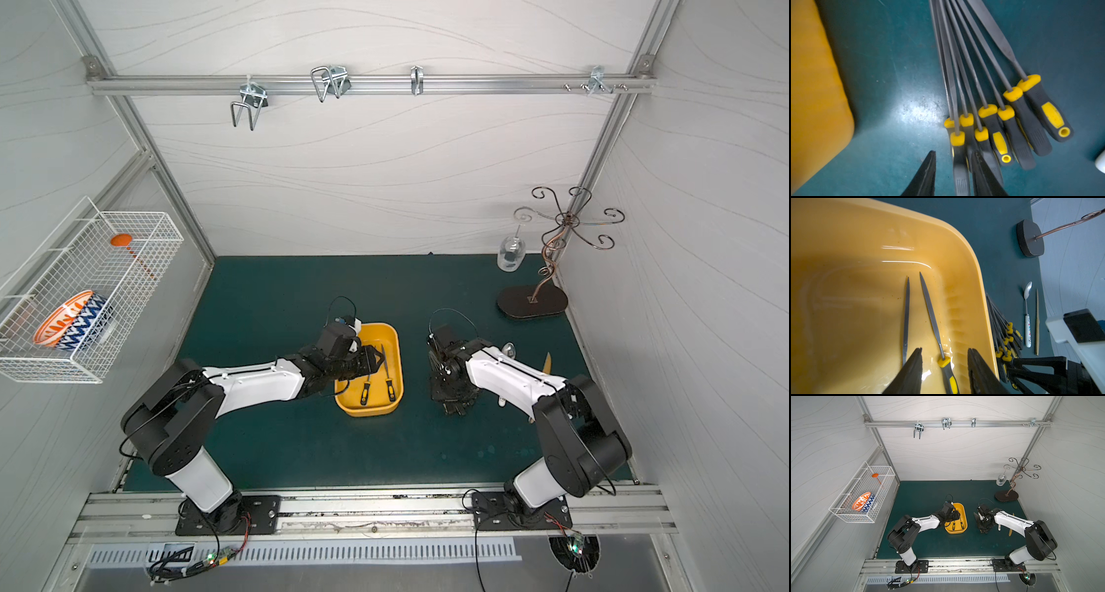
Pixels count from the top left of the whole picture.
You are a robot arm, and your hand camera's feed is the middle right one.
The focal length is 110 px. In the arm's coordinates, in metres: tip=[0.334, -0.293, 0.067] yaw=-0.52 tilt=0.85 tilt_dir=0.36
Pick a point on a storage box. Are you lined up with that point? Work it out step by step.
Storage box: at (960, 254)
Spot straight below the gripper: (921, 341)
Gap right in the picture ≈ 0.019 m
Gap up in the picture ≈ 0.093 m
Picture right, in the arm's axes = (cos(yaw), sin(yaw)) = (cos(-0.52), sin(-0.52)) = (0.868, -0.497)
Picture up, in the arm's axes = (-sin(yaw), cos(yaw)) = (0.497, 0.868)
Move = gap right × picture right + gap up × picture up = 0.019 × (0.868, -0.497) + 0.093 × (0.497, 0.868) = (0.063, 0.071) m
Goal = tip + move = (0.334, -0.293) + (0.063, 0.071) = (0.397, -0.222) m
Length of the move = √(0.063² + 0.071²) = 0.095 m
Lined up (within 0.02 m)? 0.095 ≥ 0.02, so no
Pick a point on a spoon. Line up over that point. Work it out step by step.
Spoon: at (1028, 332)
Spot straight below the gripper: (921, 341)
Gap right in the picture ≈ 0.317 m
Gap up in the picture ≈ -0.022 m, ignoring height (the point only appears above the landing spot because of the viewpoint)
Picture right, in the arm's axes = (cos(yaw), sin(yaw)) = (cos(-0.52), sin(-0.52)) = (0.868, -0.497)
Picture up, in the arm's axes = (-sin(yaw), cos(yaw)) = (0.497, 0.868)
Move = gap right × picture right + gap up × picture up = 0.317 × (0.868, -0.497) + (-0.022) × (0.497, 0.868) = (0.264, -0.177) m
Goal = tip + move = (0.334, -0.293) + (0.264, -0.177) = (0.598, -0.470) m
Length of the move = √(0.264² + (-0.177)²) = 0.318 m
Lined up before the move (within 0.02 m)? 0.318 ≥ 0.02, so no
